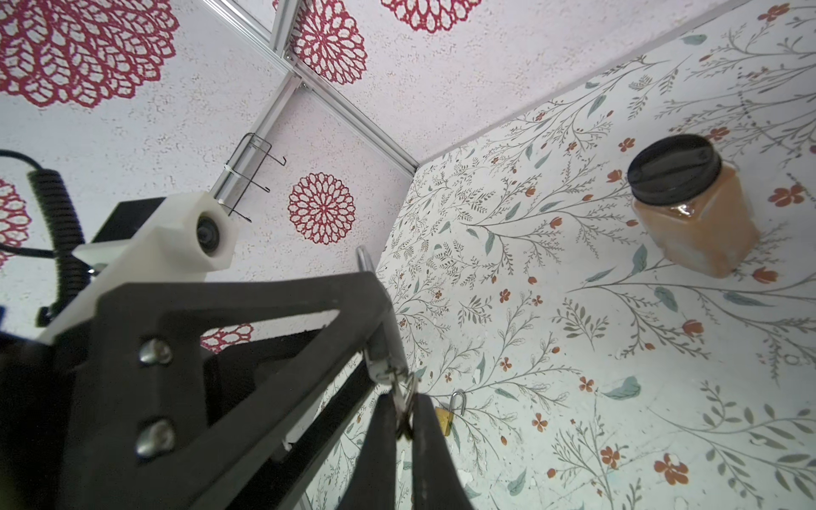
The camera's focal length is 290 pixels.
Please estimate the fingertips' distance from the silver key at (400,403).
The gap is 0.7cm.

